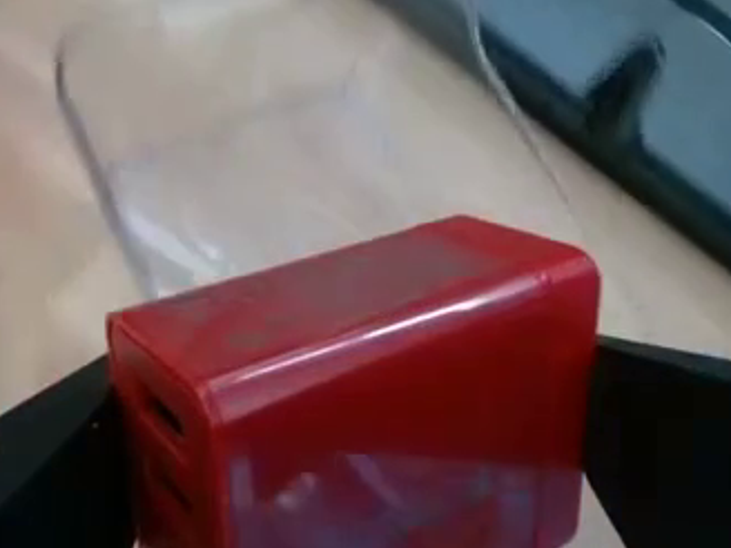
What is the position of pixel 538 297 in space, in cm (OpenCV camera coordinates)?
(2.0, 0.3, 8.9)

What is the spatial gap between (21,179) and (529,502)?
11.37 inches

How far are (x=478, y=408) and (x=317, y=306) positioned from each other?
0.88 inches

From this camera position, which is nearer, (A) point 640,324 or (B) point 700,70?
(A) point 640,324

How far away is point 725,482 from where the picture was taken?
0.245 feet

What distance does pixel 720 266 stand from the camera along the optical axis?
0.42 m

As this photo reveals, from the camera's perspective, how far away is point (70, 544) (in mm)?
72

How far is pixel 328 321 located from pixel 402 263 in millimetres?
20

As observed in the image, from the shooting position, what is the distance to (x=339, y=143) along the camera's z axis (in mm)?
369

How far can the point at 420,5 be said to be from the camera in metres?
0.40

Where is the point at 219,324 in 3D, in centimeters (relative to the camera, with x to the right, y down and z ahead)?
(-1.7, 0.6, 8.2)

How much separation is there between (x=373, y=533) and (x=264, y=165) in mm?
286

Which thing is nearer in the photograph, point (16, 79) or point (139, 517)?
point (139, 517)

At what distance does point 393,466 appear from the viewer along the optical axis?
0.270ft

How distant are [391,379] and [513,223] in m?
0.32

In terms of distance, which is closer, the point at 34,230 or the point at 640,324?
the point at 34,230

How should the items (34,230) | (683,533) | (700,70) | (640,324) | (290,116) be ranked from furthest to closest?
1. (700,70)
2. (640,324)
3. (290,116)
4. (34,230)
5. (683,533)

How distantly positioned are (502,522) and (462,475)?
0.037ft

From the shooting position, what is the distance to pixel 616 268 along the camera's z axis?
0.40 meters

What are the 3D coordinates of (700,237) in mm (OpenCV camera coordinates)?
(180, -20, 409)

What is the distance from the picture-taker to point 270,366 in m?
0.07

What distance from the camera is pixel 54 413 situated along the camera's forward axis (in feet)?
0.25

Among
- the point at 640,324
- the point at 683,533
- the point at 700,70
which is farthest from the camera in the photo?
the point at 700,70
